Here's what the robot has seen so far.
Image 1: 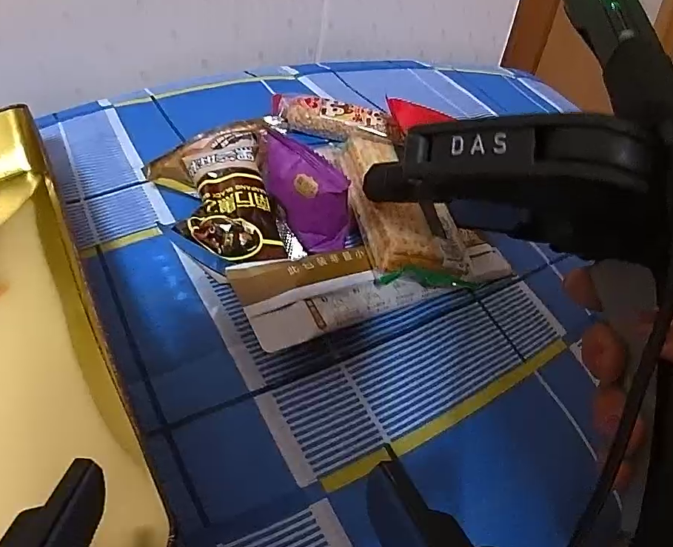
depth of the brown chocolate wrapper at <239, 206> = 207 millimetres
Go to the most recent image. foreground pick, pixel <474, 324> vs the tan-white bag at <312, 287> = The tan-white bag at <312, 287>
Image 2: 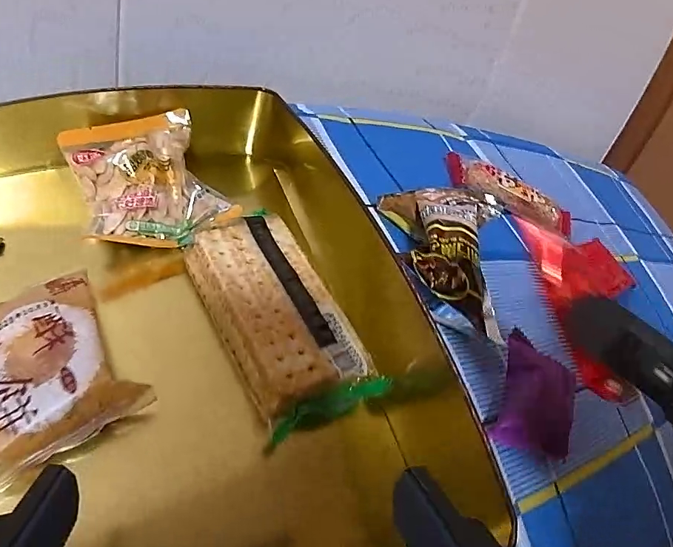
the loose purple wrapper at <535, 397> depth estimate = 207 millimetres
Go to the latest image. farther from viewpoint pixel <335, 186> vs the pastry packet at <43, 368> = Pixel <335, 186>
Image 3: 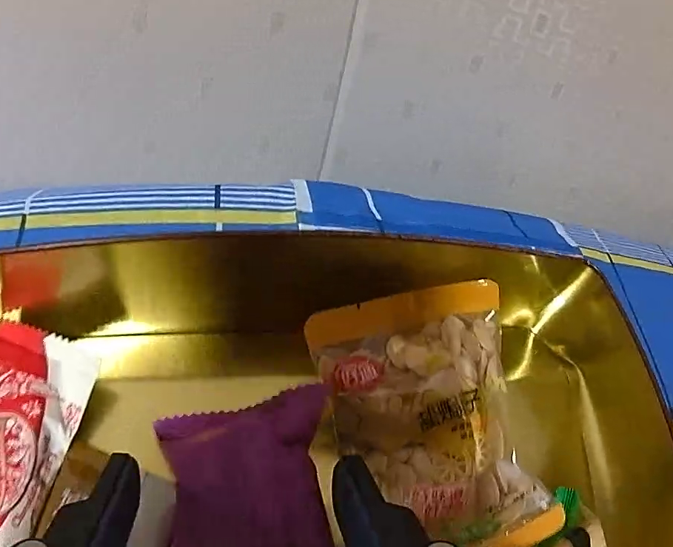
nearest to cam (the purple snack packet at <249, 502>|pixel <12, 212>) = The purple snack packet at <249, 502>
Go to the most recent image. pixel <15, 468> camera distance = 103 millimetres
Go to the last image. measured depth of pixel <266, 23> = 192 millimetres
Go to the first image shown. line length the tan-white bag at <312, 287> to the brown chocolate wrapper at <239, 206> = 52 millimetres
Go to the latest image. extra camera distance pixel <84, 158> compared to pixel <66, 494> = 113 millimetres
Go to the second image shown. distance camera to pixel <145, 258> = 214 millimetres
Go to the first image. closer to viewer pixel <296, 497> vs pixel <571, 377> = Pixel <296, 497>
